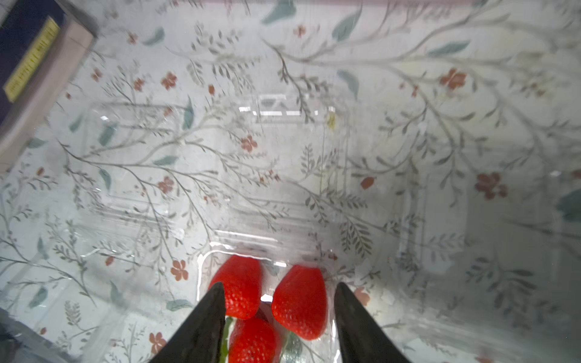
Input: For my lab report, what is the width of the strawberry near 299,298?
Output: 1.4 inches.
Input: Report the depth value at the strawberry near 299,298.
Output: 5.1 inches.
